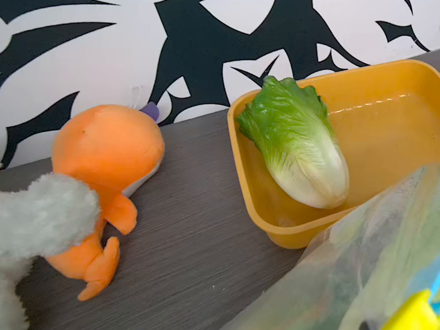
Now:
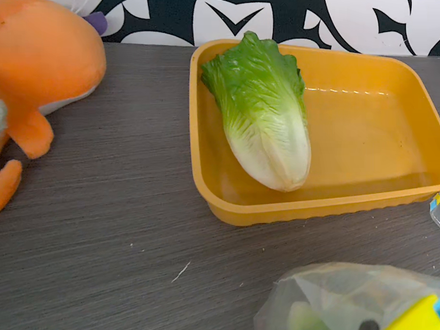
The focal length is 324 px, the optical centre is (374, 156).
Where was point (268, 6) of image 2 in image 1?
[282, 52]
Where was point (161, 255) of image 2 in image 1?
[239, 290]
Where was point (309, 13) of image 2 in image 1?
[320, 46]
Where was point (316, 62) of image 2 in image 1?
[334, 86]
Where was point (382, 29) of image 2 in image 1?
[390, 38]
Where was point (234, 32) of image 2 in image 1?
[260, 84]
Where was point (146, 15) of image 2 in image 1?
[187, 93]
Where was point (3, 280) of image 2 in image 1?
out of view
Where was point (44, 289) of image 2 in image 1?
out of view
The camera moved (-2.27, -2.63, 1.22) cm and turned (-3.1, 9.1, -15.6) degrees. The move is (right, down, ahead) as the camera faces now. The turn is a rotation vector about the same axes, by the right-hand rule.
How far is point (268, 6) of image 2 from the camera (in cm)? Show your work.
Match in image 1: (282, 52)
Lens distortion: small, but non-square pixels can throw off triangulation
Depth by eye ≈ 52.5 cm
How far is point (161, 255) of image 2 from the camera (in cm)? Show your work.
Match in image 1: (239, 290)
Lens distortion: small, but non-square pixels can throw off triangulation
Depth by eye ≈ 33.7 cm
